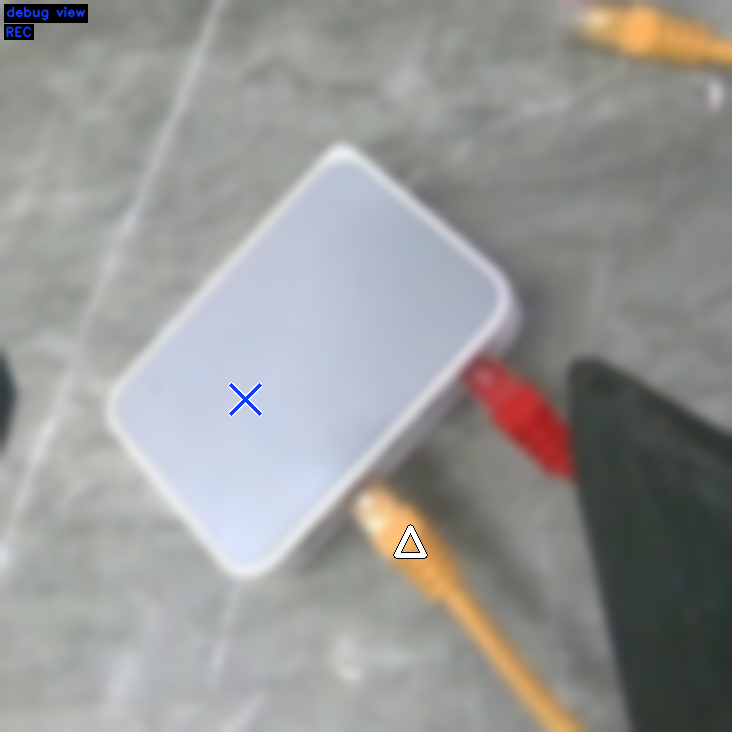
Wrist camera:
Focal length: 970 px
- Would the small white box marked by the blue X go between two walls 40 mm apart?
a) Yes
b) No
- b)
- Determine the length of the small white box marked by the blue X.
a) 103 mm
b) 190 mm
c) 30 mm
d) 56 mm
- a)
